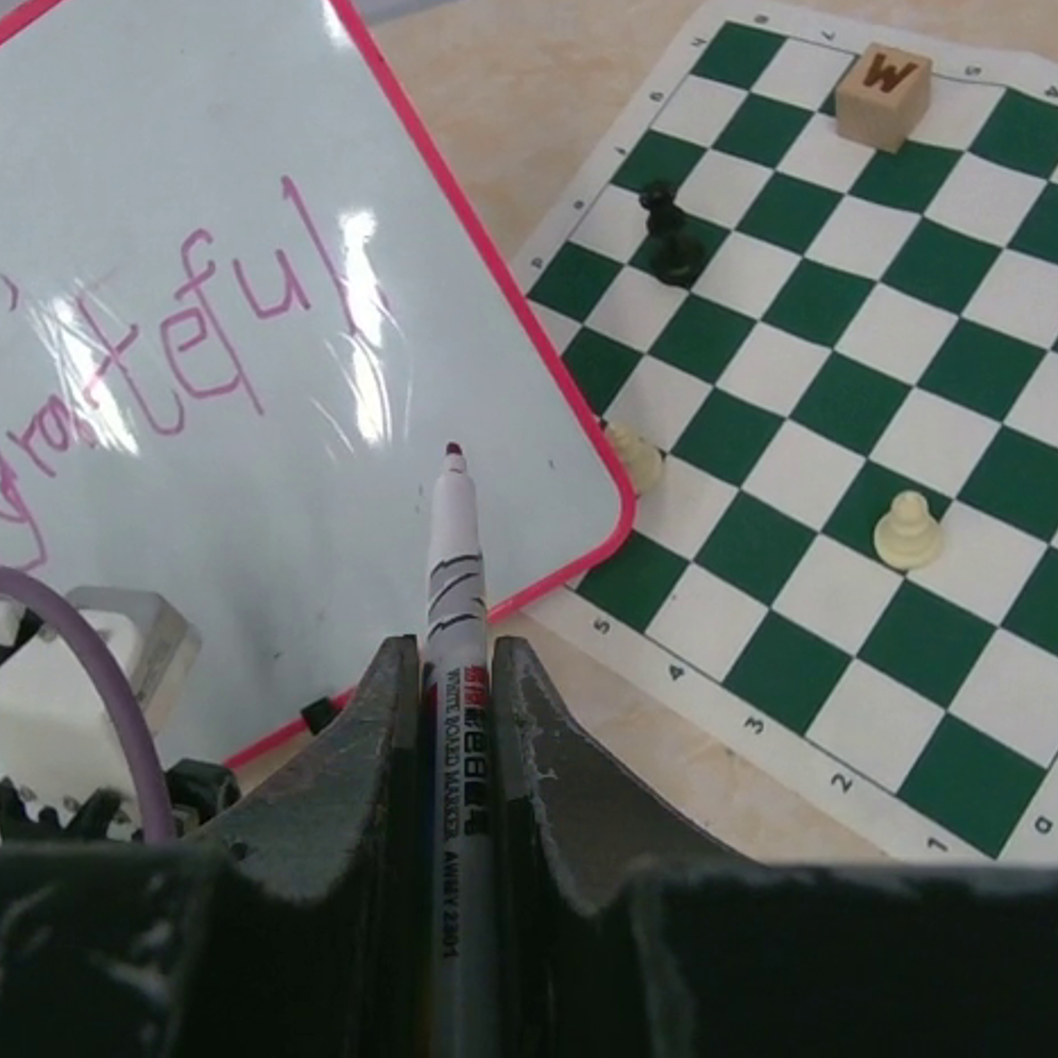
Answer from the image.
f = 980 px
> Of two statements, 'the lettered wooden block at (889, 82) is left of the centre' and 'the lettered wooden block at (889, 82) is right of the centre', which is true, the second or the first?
the second
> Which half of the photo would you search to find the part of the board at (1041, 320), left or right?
right
